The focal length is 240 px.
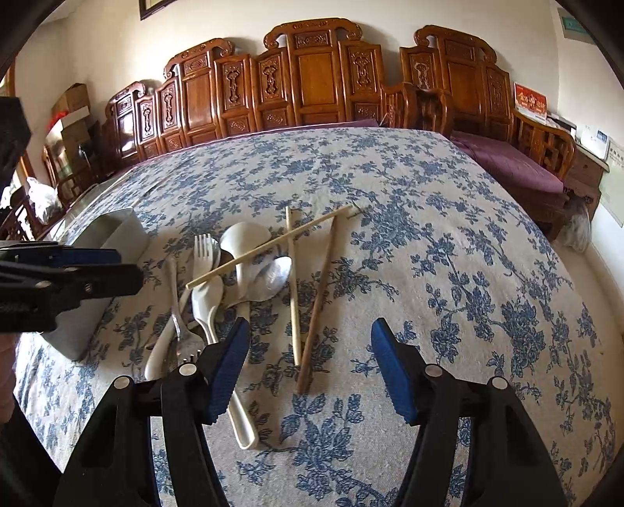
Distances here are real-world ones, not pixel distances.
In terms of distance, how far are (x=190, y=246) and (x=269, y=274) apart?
0.134 meters

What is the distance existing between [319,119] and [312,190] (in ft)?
3.319

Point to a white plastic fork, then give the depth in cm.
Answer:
(202, 261), 22.2 cm

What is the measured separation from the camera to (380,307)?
0.174m

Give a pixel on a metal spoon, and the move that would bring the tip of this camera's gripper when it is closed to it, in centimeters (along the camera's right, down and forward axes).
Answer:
[273, 279], offset (-2.9, -2.4, 5.3)

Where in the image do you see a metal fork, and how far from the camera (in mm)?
[183, 335], 163 mm

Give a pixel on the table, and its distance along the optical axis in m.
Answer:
(449,254), 0.205 m

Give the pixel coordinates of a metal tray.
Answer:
[105,238]

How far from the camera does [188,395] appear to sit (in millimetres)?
64

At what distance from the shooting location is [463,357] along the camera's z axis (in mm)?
134

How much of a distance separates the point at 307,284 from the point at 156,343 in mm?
136

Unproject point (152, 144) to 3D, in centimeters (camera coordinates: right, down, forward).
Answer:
(-108.8, -81.9, 124.0)

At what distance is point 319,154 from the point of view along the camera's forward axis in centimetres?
42.3

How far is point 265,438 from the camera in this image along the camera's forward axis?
0.373 ft

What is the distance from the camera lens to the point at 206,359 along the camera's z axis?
0.271ft

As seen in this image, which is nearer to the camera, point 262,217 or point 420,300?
point 420,300

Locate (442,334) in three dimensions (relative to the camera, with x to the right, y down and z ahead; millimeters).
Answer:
(95, 51, 150)

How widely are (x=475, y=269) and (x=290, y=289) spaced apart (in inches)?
6.73

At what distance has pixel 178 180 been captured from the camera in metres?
0.442

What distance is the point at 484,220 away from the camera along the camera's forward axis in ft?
0.779

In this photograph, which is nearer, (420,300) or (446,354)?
(446,354)

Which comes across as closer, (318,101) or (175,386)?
(175,386)
